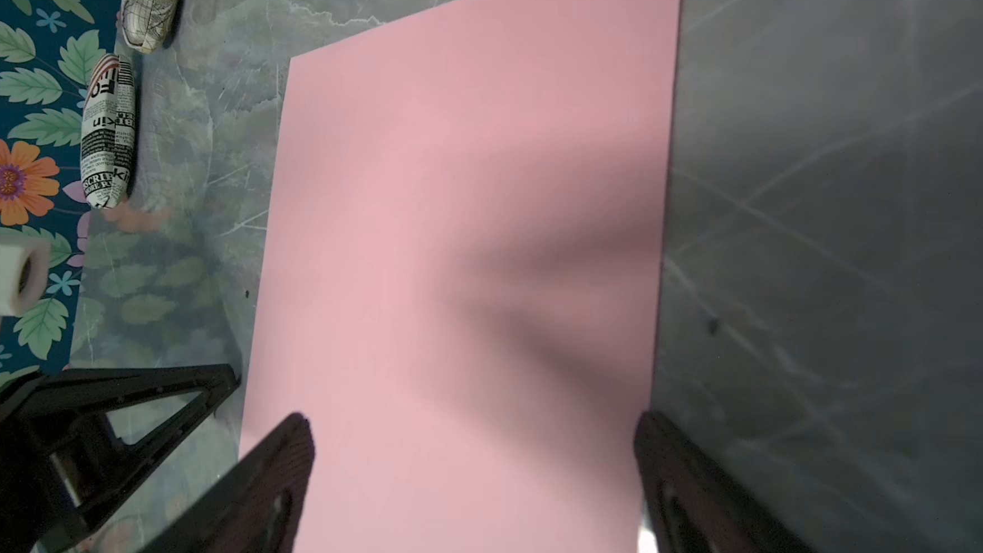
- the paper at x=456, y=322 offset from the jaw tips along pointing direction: 4.3 centimeters.
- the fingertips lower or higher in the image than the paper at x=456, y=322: Lower.
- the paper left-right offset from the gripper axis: Left 0.4 centimeters.
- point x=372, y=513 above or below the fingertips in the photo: Below.
